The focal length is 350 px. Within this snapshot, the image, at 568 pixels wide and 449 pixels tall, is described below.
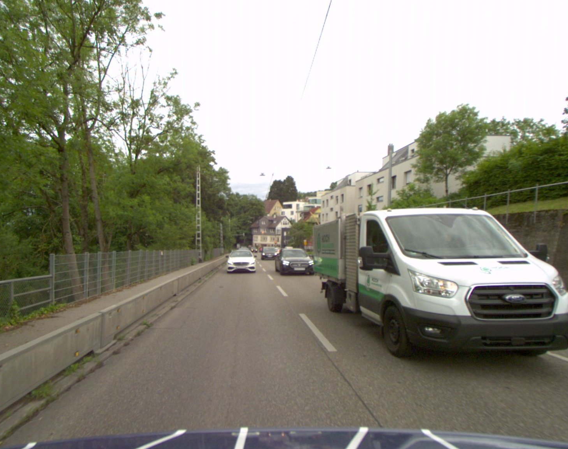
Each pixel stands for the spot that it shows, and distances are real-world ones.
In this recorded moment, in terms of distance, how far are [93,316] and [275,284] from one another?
9040 millimetres

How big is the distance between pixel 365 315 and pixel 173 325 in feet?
13.5

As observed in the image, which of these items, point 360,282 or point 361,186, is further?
point 361,186

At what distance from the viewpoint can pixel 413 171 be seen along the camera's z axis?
36760 millimetres

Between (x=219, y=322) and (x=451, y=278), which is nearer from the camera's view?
(x=451, y=278)

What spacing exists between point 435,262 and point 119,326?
5415mm

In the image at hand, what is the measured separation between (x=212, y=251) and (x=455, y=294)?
39411 mm

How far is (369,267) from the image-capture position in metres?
6.04

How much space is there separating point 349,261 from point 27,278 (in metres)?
27.1

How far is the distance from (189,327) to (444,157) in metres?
26.1

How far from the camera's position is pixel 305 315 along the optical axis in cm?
856

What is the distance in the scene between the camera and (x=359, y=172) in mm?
63730

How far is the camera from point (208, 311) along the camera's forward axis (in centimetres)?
918

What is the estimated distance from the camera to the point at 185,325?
7.46 m

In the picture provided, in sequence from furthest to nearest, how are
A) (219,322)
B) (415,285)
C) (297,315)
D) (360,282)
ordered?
(297,315)
(219,322)
(360,282)
(415,285)

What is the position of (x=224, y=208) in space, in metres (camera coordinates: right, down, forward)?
(-7.92, -1.95, 44.99)

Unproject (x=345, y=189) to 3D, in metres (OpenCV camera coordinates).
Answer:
(9.72, -5.61, 61.02)

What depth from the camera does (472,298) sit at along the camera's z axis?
524cm

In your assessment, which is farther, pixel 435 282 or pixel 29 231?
pixel 29 231

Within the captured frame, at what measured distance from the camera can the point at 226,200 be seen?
4113cm

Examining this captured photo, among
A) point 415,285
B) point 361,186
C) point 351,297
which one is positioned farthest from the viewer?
point 361,186

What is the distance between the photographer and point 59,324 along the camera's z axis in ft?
22.3

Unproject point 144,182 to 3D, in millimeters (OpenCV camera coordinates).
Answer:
(-8047, -2381, 19533)
